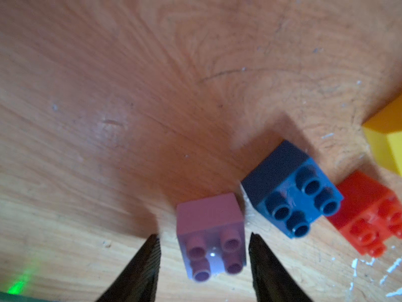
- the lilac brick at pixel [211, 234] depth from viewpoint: 77 millimetres
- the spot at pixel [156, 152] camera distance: 80 millimetres
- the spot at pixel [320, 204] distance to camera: 74 millimetres
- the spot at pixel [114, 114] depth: 72 millimetres
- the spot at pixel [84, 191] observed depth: 84 millimetres
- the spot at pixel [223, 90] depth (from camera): 73 millimetres
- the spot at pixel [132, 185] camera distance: 86 millimetres
